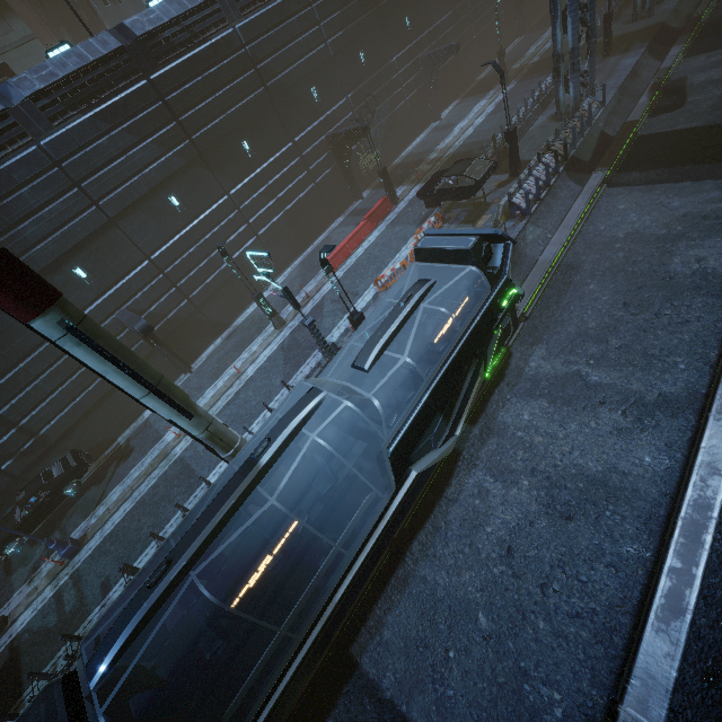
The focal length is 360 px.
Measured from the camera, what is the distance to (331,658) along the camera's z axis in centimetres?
1016

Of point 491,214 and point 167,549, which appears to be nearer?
point 167,549

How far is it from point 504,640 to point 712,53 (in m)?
34.4

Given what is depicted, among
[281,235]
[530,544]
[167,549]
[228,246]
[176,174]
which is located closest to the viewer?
[530,544]

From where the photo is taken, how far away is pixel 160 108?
1814cm

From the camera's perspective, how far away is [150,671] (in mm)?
8242

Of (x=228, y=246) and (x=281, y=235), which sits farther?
(x=281, y=235)

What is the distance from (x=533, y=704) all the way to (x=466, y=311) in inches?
374

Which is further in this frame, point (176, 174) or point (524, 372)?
point (176, 174)

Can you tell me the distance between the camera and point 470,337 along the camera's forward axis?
1012 centimetres

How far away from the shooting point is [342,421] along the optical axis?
10.8m

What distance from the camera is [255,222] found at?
75.5 feet

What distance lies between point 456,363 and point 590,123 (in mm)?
20140

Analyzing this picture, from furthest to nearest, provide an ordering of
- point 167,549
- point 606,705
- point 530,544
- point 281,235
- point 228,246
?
point 281,235 → point 228,246 → point 167,549 → point 530,544 → point 606,705

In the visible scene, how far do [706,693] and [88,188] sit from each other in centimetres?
2621

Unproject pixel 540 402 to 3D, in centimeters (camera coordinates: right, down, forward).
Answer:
(620, 142, 1244)

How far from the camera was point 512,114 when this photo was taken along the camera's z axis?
26359mm

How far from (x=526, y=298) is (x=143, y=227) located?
19.2 meters

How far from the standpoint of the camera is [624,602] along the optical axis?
27.6ft

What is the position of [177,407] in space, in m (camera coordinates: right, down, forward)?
(-4.36, 1.11, 8.59)

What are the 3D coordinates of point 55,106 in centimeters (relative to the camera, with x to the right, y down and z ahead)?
(-1339, -1116, 1584)

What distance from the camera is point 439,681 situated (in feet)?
29.1

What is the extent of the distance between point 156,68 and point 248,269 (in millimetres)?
10647
